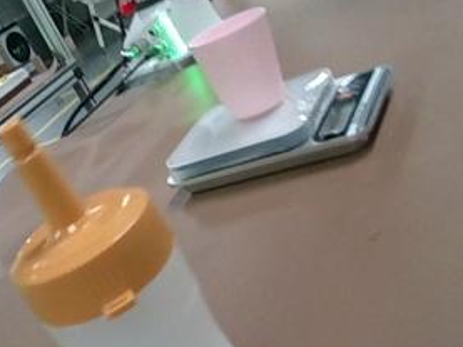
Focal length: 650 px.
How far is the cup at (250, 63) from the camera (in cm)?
57.8
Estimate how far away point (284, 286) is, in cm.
42.3
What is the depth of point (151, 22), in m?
1.18
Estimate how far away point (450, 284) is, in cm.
34.5
